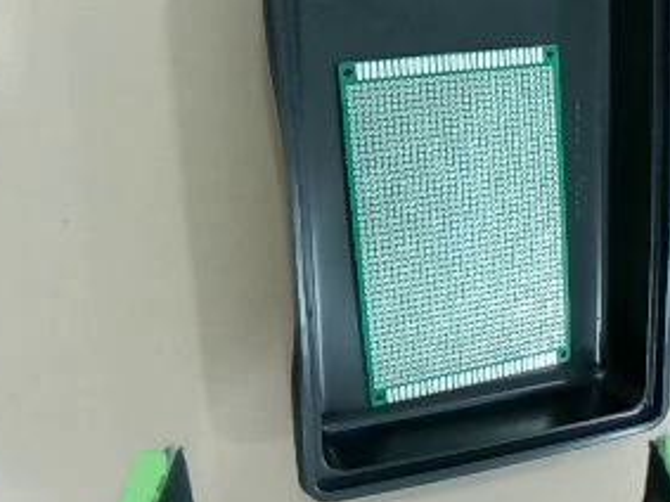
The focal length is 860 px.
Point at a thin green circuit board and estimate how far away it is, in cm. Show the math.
Position in the image: (453, 136)
Edge pixels: (447, 56), (475, 384)
Size in the image = sqrt((475 - 447)**2 + (384 - 56)**2) = 329 px
Real size ~ 11.8 cm
Depth = focal length * real size / size in the image = 860 * 11.8 / 329 = 30.8 cm
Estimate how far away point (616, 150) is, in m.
0.30
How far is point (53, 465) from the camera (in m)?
0.26
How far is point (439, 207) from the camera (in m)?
0.29
